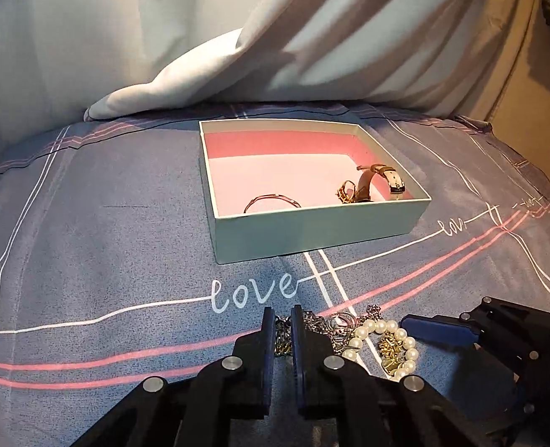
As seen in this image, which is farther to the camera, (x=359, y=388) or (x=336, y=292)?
(x=336, y=292)

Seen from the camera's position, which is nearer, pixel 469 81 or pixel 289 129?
pixel 289 129

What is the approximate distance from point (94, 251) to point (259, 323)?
149 millimetres

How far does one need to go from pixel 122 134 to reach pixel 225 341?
1.099 ft

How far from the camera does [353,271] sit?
0.20 meters

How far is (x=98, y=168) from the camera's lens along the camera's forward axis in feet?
0.85

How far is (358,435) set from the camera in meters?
0.04

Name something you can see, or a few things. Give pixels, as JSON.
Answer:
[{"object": "brown-strapped wristwatch", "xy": [381, 181]}, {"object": "thin rose-gold bangle", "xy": [271, 202]}]

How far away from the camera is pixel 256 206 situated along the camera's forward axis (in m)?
0.24

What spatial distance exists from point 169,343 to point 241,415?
94 mm

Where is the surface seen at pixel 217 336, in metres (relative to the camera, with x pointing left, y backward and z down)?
(0.036, -0.146, 0.069)

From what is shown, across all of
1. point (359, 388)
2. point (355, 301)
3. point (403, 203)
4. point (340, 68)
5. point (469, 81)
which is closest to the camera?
point (359, 388)

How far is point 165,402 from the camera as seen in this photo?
0.06 metres

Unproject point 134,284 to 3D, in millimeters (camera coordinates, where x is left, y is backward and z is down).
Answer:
(101, -161, 42)

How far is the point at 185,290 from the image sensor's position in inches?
6.51

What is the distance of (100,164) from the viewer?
0.26 metres

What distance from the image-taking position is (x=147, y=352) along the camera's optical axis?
5.07 inches

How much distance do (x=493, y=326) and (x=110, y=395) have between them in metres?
0.24
